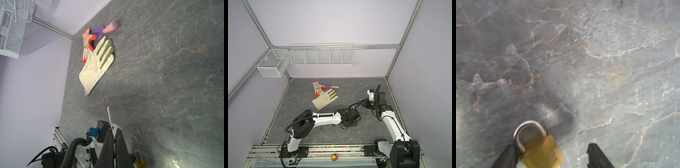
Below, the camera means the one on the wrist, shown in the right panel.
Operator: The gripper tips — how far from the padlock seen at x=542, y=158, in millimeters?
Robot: 5 mm
